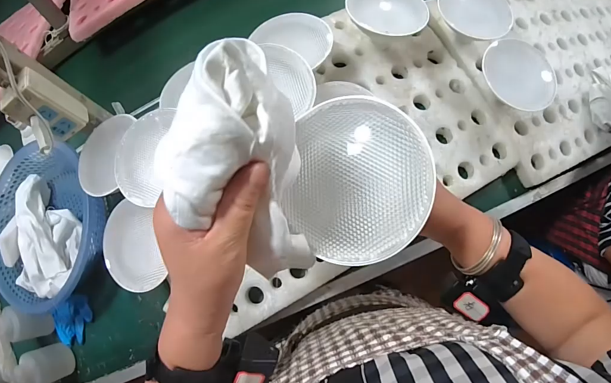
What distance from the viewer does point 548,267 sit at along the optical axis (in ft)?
0.939

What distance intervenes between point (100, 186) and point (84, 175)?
3.5 cm

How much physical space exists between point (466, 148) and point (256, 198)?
0.399 meters

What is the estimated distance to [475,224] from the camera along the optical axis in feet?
1.000

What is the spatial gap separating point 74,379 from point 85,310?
138mm

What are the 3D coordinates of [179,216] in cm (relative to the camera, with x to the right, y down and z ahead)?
(-7.2, 1.2, 19.9)

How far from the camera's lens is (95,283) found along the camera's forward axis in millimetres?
530

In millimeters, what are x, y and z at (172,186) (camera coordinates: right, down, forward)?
(-74, -4, 194)

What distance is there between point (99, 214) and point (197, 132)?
1.408 feet

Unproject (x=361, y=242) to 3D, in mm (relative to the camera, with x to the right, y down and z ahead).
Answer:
(39, 36, 253)

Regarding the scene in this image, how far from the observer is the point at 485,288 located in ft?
1.055

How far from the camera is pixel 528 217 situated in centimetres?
74.7

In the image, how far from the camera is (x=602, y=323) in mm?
235

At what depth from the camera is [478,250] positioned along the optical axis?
0.303m

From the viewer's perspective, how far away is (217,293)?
0.219 m

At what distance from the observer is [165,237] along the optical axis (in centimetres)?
21.1
